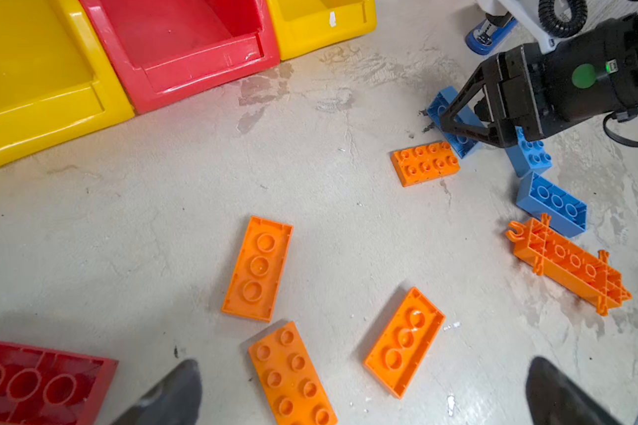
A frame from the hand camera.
Input: Would advancing the gripper 20 cm along its pointing direction carry the fingertips beyond the point level with the orange lego at x=396, y=356?
Output: Yep
Input: left or right: which way should the blue brick at x=541, y=197 move to be centred horizontally in the shot?
Output: Left
Input: Hey, can you tell whether the gripper is left or right of the orange lego at x=396, y=356 in this picture?
Output: Left
Input: Is your hand currently to the left of the orange brick at x=261, y=261?
Output: Nope
Input: If the camera-carrying gripper advances 29 cm, do the fingertips travel past the point even with the blue brick at x=541, y=197?
Output: Yep
Input: can you tell me if the orange lego at x=396, y=356 is down or up from the orange brick at x=261, y=261 in the picture?
Output: Down
